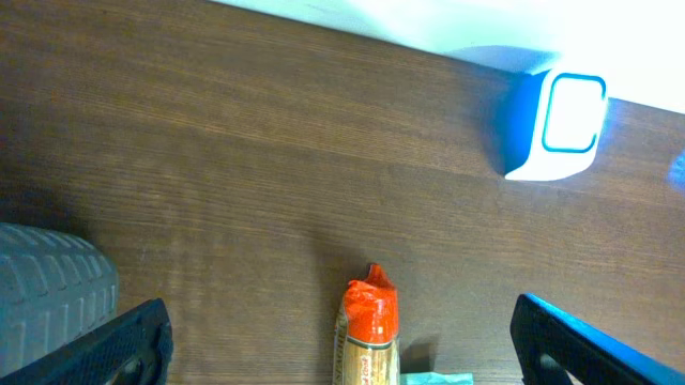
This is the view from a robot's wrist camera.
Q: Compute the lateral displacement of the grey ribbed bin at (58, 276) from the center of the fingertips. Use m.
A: About 0.191 m to the left.
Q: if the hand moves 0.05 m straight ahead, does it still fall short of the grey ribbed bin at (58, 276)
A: Yep.
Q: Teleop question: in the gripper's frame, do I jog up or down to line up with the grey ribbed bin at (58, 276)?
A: It's down.
